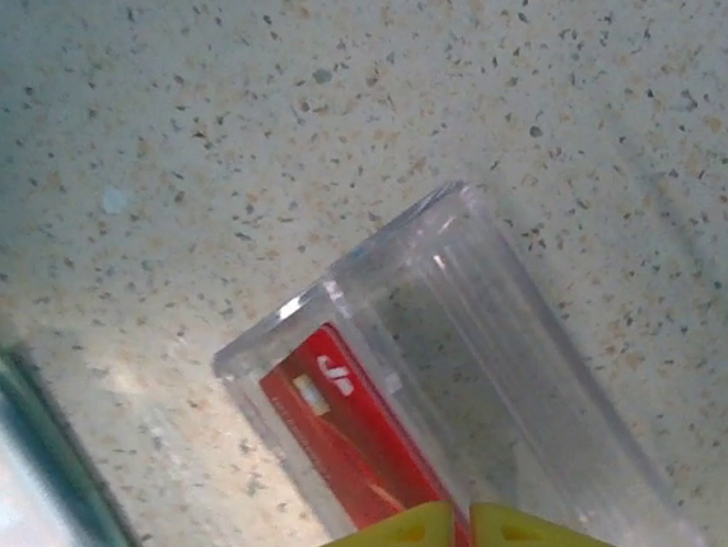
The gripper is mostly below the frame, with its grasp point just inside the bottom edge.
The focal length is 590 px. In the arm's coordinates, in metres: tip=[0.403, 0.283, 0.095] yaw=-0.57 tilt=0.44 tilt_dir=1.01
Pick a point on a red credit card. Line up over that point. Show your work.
Red credit card: pixel (327, 403)
Going straight down, the gripper lands at: (462, 425)
Error right in the image ≈ -0.031 m
Error up in the image ≈ 0.013 m
Image right, in the arm's axes = (cos(yaw), sin(yaw)) = (cos(-0.57), sin(-0.57)) = (0.842, -0.540)
Image up, in the arm's axes = (-sin(yaw), cos(yaw)) = (0.540, 0.842)
Move = error right · image right + error up · image up = -0.031 · (0.842, -0.540) + 0.013 · (0.540, 0.842) = (-0.019, 0.028) m
New position = tip + move = (0.403, 0.283) + (-0.019, 0.028) = (0.384, 0.311) m
Length of the move = √((-0.019)² + 0.028²) = 0.034 m
Lined up to begin with (within 0.02 m)? 0.034 ≥ 0.02, so no
